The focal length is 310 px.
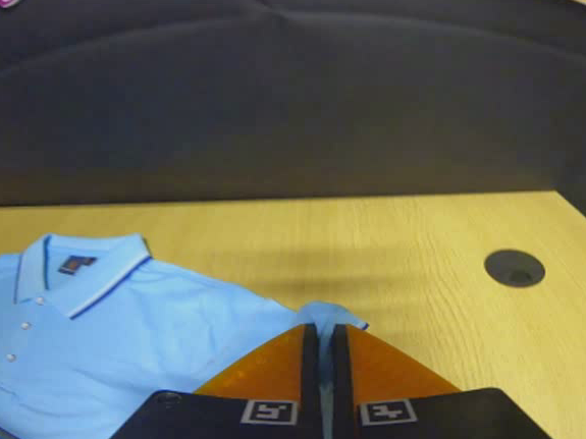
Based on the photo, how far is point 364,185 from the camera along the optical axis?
328 millimetres

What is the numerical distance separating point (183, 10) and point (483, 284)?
1.137ft

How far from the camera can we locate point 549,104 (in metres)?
0.209

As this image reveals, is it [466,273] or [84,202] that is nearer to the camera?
[466,273]

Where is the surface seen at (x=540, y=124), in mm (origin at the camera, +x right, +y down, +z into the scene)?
(267, -119, 235)

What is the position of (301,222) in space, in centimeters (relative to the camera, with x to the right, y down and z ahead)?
(0.8, 0.3, 30.1)

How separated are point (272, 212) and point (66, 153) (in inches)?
11.32

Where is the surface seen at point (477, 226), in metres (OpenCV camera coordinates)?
(0.179, 0.009, 0.263)

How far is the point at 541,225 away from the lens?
24.7 centimetres

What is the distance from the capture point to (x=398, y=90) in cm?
23.6

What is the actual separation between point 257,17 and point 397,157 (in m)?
0.207

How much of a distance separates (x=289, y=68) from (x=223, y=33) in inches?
2.67

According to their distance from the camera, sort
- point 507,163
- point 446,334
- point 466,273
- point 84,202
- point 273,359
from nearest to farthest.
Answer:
point 273,359
point 446,334
point 466,273
point 507,163
point 84,202

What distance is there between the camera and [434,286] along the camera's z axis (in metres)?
0.212

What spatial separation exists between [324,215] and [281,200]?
0.064 m

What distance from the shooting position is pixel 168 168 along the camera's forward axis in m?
0.326

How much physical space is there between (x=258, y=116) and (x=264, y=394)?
0.833ft

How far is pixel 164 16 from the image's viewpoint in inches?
6.91

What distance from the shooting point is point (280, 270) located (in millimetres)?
249

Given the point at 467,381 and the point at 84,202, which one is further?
the point at 84,202

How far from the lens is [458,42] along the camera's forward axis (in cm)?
18.4

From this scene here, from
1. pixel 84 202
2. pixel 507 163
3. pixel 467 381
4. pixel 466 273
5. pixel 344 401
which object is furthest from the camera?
pixel 84 202

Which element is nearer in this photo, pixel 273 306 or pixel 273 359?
pixel 273 359
